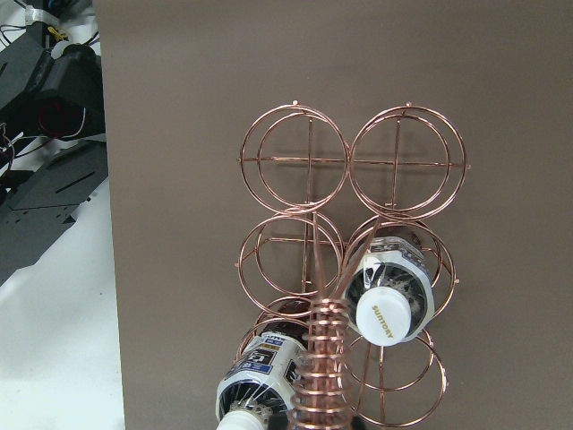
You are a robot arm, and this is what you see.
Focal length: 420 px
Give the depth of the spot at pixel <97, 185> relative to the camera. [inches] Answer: Approx. 22 inches
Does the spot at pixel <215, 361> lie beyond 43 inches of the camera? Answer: Nope
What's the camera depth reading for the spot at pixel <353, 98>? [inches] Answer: Approx. 17 inches
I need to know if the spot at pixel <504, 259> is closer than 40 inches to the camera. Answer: Yep
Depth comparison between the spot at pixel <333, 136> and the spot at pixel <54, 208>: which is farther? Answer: The spot at pixel <54, 208>
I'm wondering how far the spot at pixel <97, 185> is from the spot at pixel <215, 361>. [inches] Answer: Approx. 11 inches
